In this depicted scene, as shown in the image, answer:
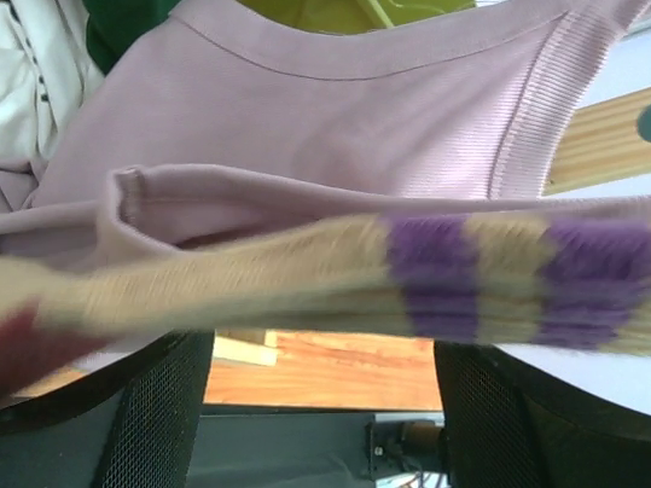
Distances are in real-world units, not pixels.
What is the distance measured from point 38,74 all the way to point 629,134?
1.149ft

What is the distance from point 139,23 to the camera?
274mm

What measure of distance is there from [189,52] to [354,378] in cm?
44.4

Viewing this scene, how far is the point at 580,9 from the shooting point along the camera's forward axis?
197mm

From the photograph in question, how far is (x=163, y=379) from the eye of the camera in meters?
0.099

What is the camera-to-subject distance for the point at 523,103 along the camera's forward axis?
0.194 meters

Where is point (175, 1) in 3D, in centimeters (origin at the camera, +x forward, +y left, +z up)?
(27.7, 8.7, 14.1)

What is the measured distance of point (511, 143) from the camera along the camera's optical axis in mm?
195

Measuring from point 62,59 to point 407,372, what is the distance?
1.956 ft

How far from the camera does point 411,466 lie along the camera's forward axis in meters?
0.612

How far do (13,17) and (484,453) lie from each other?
32.5cm

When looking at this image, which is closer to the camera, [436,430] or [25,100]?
[25,100]

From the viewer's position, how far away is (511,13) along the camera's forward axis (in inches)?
8.34

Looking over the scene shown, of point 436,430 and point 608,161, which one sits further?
point 436,430

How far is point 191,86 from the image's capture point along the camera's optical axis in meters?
0.260

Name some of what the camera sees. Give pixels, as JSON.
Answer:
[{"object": "mauve garment", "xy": [331, 123]}, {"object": "cream sock", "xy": [464, 274]}]

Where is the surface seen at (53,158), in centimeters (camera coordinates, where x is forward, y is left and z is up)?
(26.8, 15.5, 4.8)

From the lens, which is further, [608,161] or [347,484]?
[347,484]
